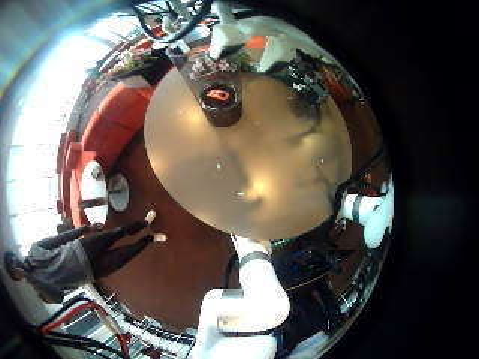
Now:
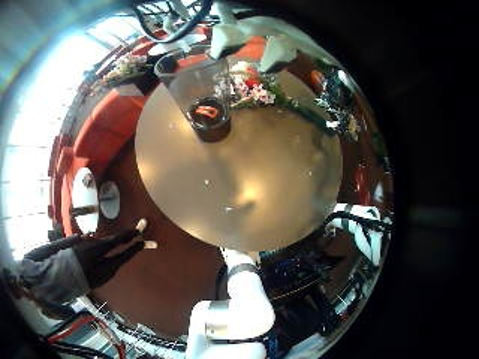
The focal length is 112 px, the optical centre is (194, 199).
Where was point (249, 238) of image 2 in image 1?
[260, 226]
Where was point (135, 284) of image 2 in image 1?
[143, 276]
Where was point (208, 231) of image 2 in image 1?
[221, 218]
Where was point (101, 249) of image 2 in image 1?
[108, 238]
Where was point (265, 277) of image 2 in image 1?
[277, 267]
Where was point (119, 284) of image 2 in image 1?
[127, 276]
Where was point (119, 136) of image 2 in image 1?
[126, 129]
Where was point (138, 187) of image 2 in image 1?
[147, 179]
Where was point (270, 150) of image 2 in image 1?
[281, 137]
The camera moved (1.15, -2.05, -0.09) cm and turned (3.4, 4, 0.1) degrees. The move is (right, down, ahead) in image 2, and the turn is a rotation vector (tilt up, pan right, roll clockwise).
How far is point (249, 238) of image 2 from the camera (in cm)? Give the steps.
Match in image 1: (260, 226)
Lens distortion: too large to triangulate
Estimated depth ≈ 32.1 cm
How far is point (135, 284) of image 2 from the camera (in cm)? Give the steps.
Match in image 1: (143, 276)
Lens distortion: too large to triangulate
Estimated depth ≈ 151.0 cm
